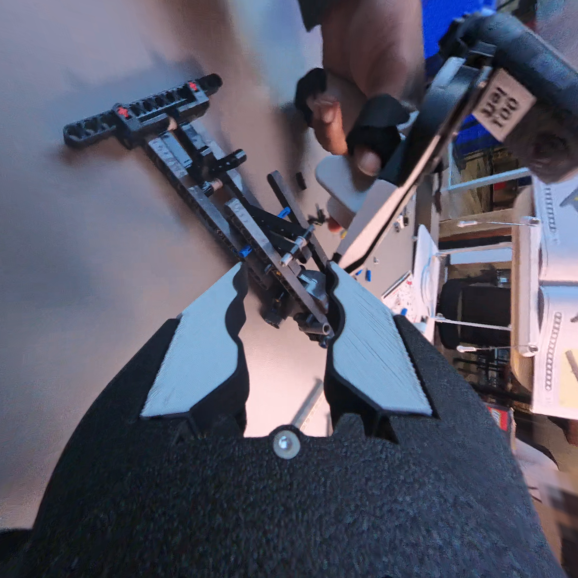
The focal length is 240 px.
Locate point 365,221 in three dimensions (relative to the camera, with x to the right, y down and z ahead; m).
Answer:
(0.047, -0.041, 0.149)

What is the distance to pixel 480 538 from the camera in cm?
4.0

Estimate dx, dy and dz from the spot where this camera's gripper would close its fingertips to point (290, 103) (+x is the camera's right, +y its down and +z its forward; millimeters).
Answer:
(1, -157, 71)

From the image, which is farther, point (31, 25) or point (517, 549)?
point (31, 25)

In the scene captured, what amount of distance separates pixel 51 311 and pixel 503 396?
2084 mm

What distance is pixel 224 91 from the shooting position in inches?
6.89

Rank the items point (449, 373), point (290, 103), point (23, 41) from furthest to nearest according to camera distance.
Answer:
point (290, 103) > point (23, 41) > point (449, 373)

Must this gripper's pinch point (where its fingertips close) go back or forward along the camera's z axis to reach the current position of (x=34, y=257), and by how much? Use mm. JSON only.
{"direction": "back", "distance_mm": 45}

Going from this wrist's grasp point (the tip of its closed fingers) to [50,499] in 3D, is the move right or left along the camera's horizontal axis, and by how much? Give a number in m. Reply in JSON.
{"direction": "left", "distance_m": 0.047}

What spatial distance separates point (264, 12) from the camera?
20.2 centimetres

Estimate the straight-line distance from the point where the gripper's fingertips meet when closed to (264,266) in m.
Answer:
0.02

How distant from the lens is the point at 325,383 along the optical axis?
0.08 metres

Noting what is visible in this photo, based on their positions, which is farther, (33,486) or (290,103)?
(290,103)

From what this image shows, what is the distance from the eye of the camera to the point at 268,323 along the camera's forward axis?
196mm

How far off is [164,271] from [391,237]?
1.154 ft

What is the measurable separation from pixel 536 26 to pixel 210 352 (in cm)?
571.6

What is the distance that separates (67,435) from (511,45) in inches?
12.68

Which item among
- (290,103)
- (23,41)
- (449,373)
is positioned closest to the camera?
(449,373)

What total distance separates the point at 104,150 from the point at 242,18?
16.1 centimetres

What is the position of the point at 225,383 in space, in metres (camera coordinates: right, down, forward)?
(-0.018, 0.026, 0.068)

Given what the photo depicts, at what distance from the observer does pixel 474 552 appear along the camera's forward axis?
39 millimetres

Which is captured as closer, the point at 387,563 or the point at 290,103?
the point at 387,563

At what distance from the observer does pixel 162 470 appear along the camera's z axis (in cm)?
4.8

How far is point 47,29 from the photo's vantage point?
4.33 inches

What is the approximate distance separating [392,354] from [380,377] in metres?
0.01

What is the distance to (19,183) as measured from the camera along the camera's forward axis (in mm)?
104

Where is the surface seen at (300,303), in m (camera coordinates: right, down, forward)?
(0.008, 0.010, 0.167)
